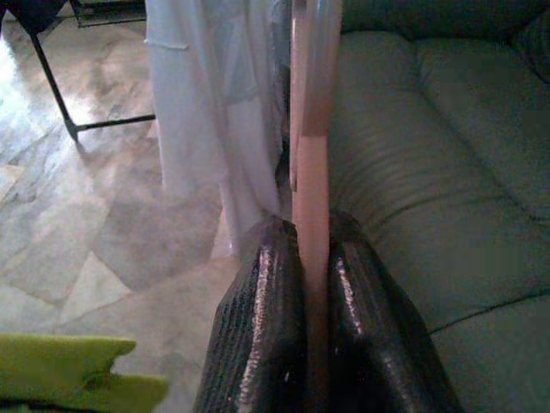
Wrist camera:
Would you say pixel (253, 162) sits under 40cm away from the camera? No.
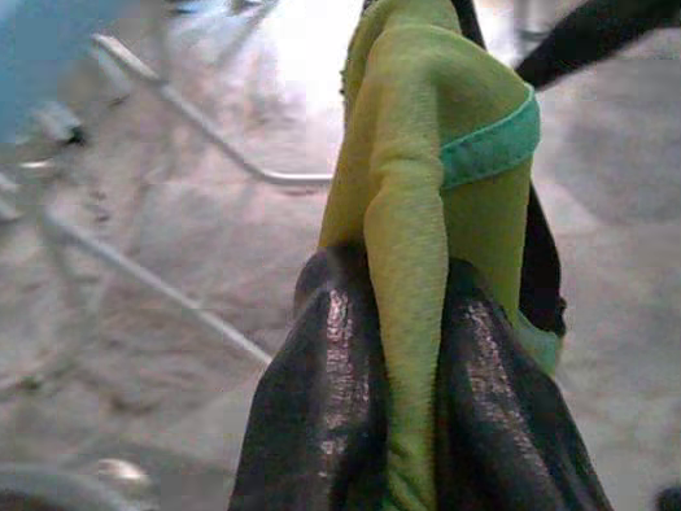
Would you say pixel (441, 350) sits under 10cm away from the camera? Yes.
